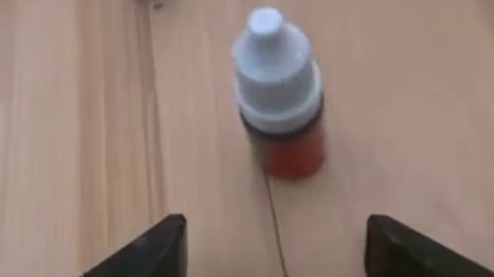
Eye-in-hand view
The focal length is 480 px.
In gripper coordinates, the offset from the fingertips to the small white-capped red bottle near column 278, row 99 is 0.3cm left, 3.5cm up and 0.9cm back.
